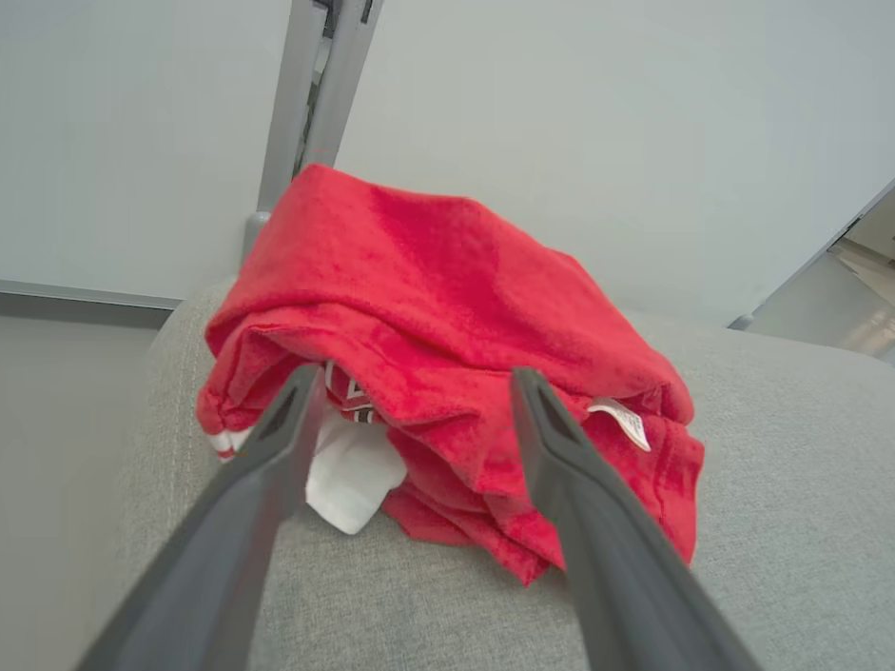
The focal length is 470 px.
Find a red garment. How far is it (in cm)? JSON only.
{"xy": [398, 286], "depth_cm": 17.2}
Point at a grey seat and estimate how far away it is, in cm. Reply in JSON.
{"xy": [850, 564], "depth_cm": 29.7}
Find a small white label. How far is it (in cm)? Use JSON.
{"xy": [605, 405], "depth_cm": 18.6}
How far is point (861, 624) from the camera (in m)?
0.261
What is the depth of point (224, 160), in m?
0.524
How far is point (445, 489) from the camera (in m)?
0.193
